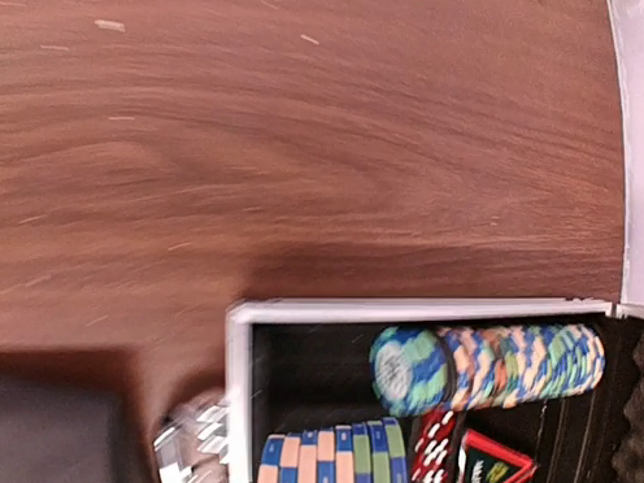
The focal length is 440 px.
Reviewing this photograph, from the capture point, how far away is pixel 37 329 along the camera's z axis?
7.55 inches

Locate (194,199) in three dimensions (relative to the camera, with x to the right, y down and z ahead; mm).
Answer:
(-61, -21, 206)

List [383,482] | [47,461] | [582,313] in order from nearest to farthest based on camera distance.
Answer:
1. [383,482]
2. [47,461]
3. [582,313]

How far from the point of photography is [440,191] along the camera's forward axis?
228mm

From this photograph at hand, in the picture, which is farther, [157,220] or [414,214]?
[414,214]

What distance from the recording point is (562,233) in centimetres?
24.2

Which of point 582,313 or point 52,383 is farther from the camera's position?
point 582,313

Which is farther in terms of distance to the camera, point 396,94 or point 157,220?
point 396,94

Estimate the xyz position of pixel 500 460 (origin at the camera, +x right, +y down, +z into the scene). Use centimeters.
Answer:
(10.5, 12.7, 22.2)

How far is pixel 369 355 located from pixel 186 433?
9.9 centimetres

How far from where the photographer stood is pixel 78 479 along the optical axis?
0.179 metres

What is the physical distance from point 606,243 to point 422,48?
6.73 inches

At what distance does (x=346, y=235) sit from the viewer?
0.219 m

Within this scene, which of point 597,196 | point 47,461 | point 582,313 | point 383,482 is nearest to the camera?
point 383,482

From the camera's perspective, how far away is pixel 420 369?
0.592 ft

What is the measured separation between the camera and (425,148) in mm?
226

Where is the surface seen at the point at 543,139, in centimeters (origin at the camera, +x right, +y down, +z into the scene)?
(13.3, -6.3, 24.0)

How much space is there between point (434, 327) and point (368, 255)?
0.050 meters

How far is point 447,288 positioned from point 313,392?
0.291ft

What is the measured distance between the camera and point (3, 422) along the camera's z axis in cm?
18.0

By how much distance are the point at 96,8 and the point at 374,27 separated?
0.152m

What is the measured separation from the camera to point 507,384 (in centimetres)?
18.8

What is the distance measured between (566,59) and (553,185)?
8.9 centimetres
